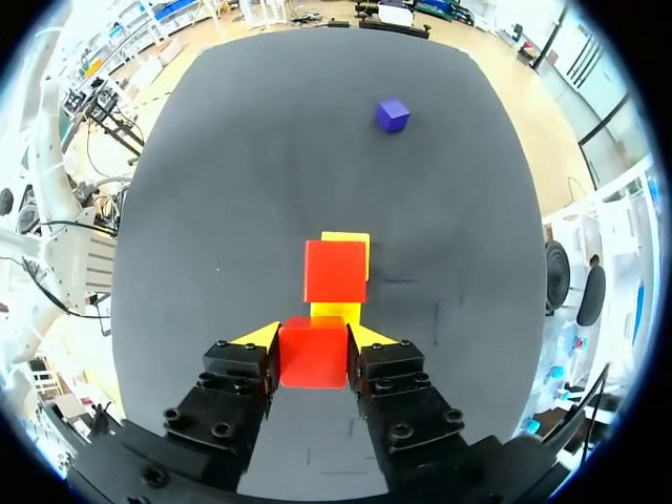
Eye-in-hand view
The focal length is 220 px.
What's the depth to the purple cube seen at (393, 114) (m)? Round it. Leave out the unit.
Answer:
0.22
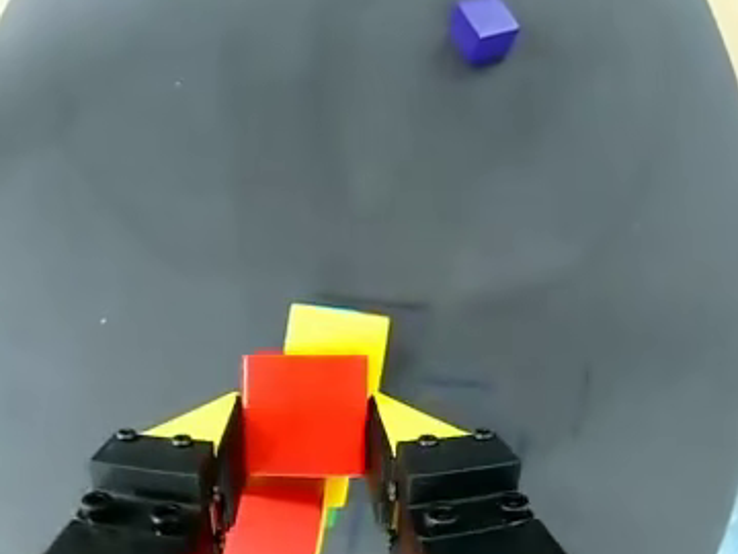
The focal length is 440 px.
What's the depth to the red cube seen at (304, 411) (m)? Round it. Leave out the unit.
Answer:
0.10
